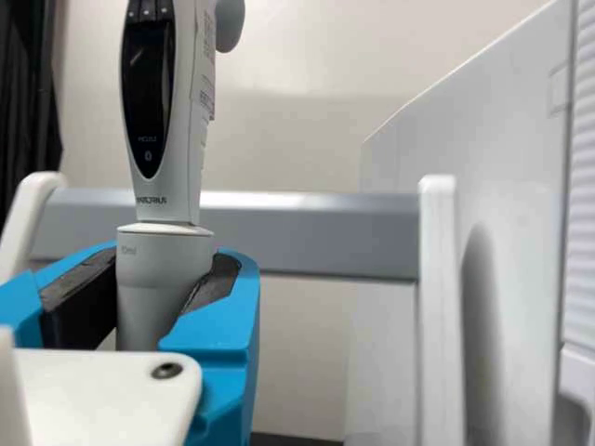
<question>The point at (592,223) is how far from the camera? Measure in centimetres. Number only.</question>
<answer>16.7</answer>
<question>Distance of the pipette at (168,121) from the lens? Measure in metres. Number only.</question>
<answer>0.108</answer>
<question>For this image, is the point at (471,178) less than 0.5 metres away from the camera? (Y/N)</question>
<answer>Y</answer>
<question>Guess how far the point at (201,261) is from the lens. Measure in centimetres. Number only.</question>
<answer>11.1</answer>
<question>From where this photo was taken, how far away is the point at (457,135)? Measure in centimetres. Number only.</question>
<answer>27.9</answer>
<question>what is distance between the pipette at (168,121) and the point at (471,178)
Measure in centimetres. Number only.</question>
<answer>20.9</answer>
